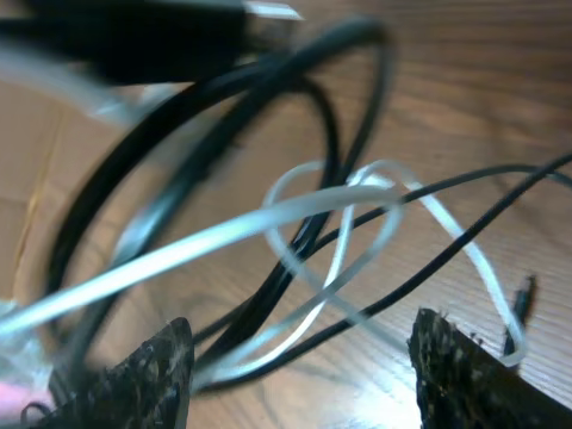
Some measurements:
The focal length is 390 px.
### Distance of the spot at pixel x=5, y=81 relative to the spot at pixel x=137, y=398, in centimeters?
89.8 centimeters.

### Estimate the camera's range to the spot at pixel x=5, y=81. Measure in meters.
0.748 meters.

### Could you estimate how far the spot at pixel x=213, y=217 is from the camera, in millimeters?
403 millimeters.

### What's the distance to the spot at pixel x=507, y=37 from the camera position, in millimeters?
240 millimeters.

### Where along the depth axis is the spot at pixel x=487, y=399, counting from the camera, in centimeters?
5.9 centimeters.

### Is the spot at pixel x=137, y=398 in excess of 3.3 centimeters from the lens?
Yep.

